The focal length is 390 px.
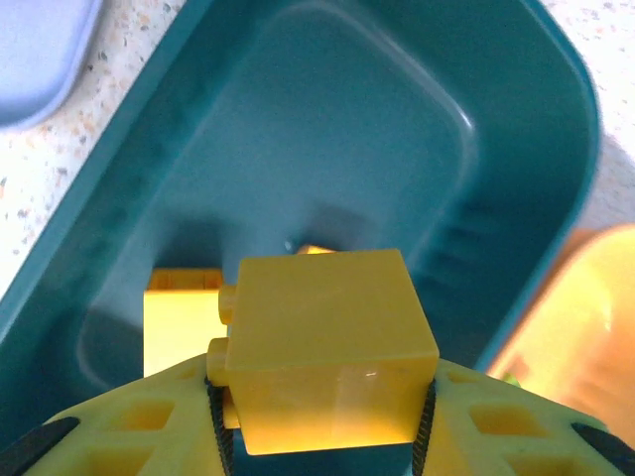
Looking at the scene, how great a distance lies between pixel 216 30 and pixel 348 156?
0.083 meters

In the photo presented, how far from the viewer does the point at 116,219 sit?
15.7 centimetres

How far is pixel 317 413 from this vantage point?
8.1 centimetres

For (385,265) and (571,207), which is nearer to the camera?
(385,265)

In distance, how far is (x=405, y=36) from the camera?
178mm

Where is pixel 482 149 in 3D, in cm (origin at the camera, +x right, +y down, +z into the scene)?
(8.7, -4.6, 20.2)

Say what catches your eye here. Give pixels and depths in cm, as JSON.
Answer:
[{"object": "yellow brick", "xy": [322, 342], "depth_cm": 7.8}, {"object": "lavender tray", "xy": [40, 50], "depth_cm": 14.4}, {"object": "dark teal tray", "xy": [397, 129], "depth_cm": 19.5}]

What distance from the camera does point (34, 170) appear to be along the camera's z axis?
0.506ft

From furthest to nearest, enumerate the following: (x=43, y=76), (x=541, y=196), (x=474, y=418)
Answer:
(x=541, y=196), (x=43, y=76), (x=474, y=418)

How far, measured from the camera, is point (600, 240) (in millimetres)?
173

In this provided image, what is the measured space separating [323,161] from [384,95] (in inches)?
1.74

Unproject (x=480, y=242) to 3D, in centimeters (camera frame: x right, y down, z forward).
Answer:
(8.0, 0.2, 19.0)

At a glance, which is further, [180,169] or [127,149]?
[180,169]

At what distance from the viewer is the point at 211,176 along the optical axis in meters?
0.173

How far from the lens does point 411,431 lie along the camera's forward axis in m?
0.064

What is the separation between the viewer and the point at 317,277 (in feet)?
0.304

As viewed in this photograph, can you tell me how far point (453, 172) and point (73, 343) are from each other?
20.2 centimetres

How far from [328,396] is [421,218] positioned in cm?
14.7
